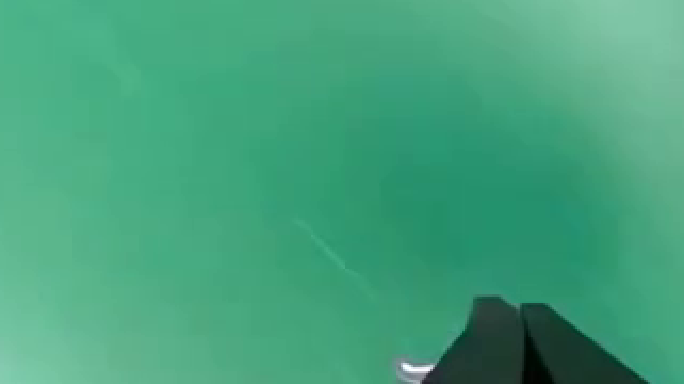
range offset point (26, 272) behind point (416, 208): 2.7 cm
greater camera distance (point (335, 267), point (657, 178)): Point (335, 267)
closest to lens, point (495, 289) or point (71, 148): Point (495, 289)
straight-line distance point (520, 122) to point (26, 272): 11.9 cm
point (71, 148) → point (495, 289) length: 10.0 cm
